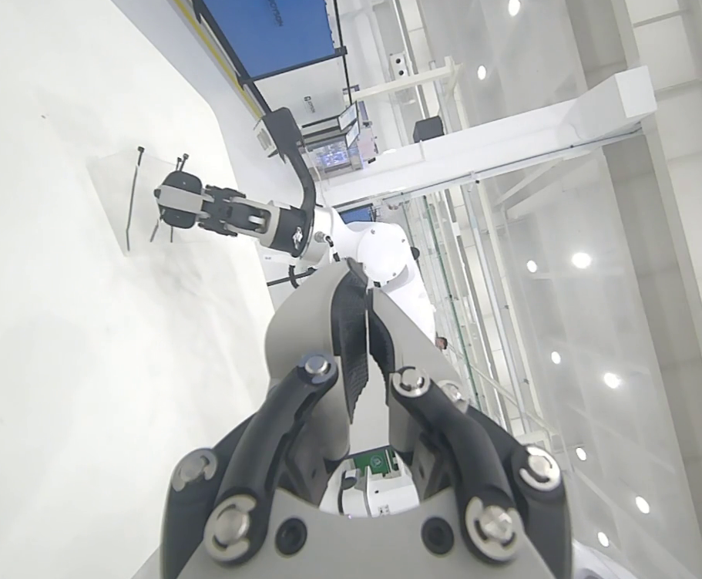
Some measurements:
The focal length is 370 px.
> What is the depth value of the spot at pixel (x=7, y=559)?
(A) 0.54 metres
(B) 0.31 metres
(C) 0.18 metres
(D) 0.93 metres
C
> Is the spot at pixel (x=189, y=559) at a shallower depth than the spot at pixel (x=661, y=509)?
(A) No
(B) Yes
B
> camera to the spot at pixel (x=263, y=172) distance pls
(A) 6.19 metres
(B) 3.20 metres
B
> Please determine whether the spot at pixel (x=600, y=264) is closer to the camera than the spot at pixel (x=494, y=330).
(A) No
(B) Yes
B
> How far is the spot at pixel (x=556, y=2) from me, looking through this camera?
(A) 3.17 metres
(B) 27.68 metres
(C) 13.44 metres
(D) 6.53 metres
A
